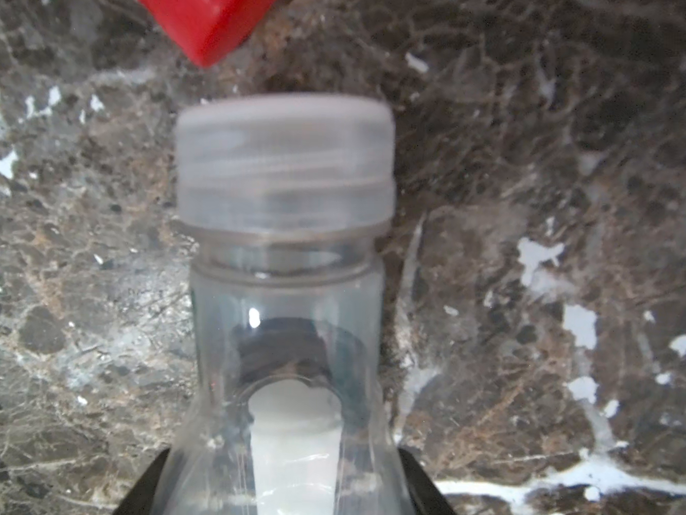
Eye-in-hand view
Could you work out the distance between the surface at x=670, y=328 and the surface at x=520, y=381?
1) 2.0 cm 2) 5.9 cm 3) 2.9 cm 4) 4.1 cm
4)
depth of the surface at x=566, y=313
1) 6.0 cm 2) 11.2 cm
2)
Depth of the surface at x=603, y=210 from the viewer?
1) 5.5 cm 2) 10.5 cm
2)
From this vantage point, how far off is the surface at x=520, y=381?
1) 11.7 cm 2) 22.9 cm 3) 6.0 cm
1)
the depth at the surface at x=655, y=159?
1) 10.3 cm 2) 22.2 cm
1)
